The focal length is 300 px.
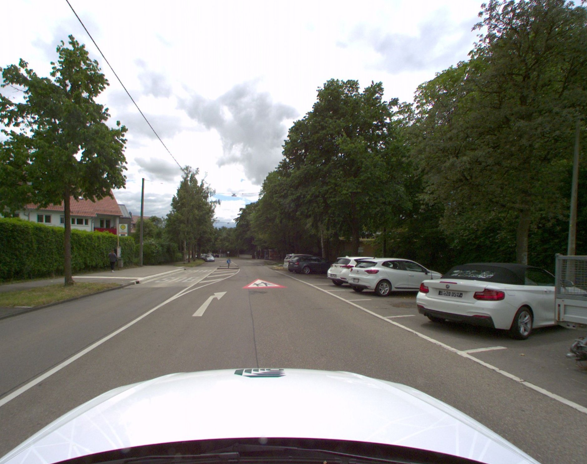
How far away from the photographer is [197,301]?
30.7ft

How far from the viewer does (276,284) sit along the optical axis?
15.2 metres

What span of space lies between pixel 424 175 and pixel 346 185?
9381 millimetres

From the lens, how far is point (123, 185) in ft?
44.7

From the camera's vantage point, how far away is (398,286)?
11998 mm

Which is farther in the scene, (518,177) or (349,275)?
(349,275)

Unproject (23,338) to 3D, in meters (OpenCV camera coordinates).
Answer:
(-5.09, 1.97, 4.96)

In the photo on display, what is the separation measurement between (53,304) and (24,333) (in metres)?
3.55

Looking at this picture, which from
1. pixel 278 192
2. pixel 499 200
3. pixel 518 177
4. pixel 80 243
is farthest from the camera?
pixel 278 192

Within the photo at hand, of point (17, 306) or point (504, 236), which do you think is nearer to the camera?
point (17, 306)

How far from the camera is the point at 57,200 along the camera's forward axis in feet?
34.5

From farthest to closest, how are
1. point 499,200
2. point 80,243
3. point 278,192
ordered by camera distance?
point 278,192 → point 80,243 → point 499,200

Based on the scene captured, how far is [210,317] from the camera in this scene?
718 cm

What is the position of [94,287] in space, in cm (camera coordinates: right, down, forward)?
(-837, 229, 1157)

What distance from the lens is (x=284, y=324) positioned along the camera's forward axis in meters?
6.53

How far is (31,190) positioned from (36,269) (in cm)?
720

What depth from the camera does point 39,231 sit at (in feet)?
47.5

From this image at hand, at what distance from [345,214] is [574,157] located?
16.1m

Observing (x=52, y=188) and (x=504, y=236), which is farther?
(x=504, y=236)

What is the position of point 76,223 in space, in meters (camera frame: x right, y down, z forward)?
(-26.59, -1.10, 33.98)

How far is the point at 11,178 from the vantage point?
9.61 metres

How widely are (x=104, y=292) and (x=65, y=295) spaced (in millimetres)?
2246

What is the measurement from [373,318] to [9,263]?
52.3 ft
